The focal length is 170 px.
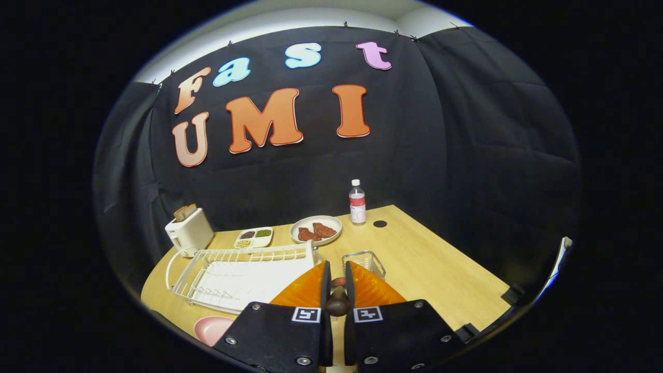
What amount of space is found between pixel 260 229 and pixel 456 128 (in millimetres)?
1032

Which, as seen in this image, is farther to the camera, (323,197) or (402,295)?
(323,197)

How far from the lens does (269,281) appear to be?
359mm

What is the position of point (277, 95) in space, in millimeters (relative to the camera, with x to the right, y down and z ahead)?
(-258, -496, 598)

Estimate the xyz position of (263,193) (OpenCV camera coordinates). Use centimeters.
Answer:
(-33.1, 0.0, 73.3)

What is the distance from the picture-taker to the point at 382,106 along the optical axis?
2.236 feet

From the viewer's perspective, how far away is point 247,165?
26.84 inches

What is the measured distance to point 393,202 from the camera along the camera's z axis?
842 mm

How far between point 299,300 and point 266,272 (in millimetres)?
396

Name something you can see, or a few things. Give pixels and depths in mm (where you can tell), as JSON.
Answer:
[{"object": "white three-compartment dish", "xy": [254, 238], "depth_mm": 581}, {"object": "light wooden table", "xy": [430, 269], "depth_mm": 334}, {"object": "brown spoon", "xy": [337, 301], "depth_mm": 81}, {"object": "round white bowl", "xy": [316, 229], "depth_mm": 617}, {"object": "pink plate", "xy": [211, 328]}, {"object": "upright clear plastic bottle", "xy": [356, 202]}]

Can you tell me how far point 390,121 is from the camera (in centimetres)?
70.9

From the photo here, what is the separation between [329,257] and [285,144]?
1.776ft

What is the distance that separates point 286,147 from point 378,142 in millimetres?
419

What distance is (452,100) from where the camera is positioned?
542 millimetres

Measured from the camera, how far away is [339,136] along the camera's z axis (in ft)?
2.310

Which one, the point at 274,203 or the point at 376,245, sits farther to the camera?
the point at 274,203

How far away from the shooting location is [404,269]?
1.188 ft

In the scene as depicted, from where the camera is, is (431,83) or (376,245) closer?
(376,245)
